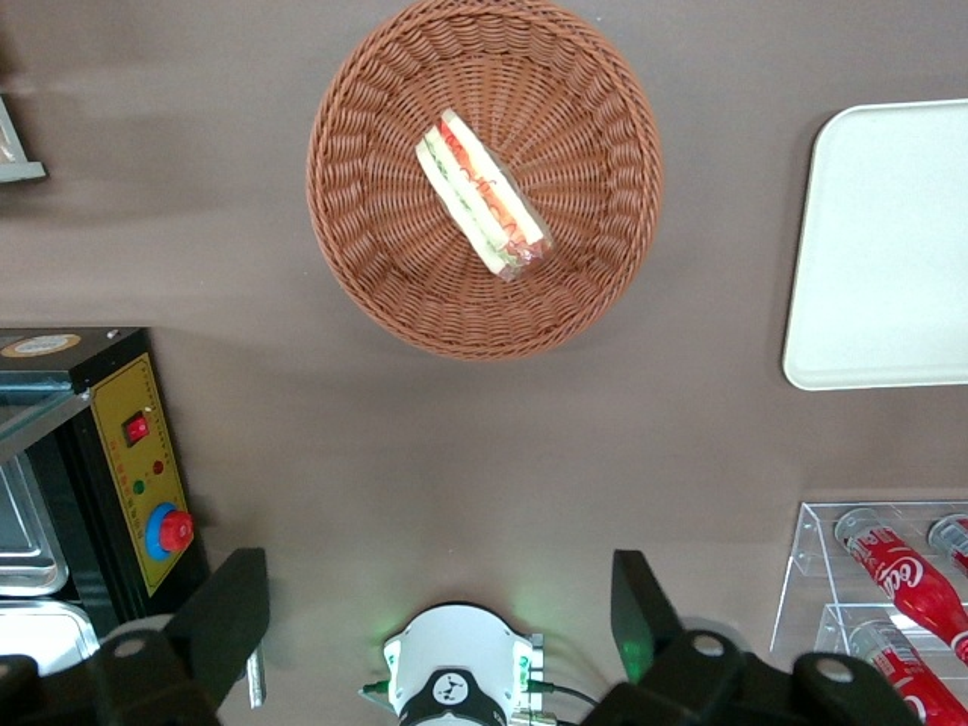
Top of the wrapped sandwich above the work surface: 5 inches
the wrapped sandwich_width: 2 inches
